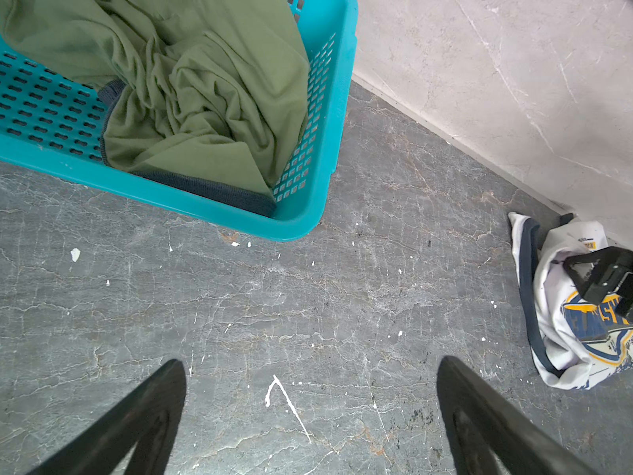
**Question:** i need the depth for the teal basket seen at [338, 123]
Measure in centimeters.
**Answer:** 22.2 centimeters

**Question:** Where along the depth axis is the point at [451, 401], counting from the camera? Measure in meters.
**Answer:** 0.086 meters

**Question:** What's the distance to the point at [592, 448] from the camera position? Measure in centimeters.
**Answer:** 39.9 centimeters

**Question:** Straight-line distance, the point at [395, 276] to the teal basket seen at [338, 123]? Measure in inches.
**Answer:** 7.7 inches

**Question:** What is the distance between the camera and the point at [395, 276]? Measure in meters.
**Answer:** 0.337 meters

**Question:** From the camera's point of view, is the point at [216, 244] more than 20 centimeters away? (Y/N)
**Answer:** Y

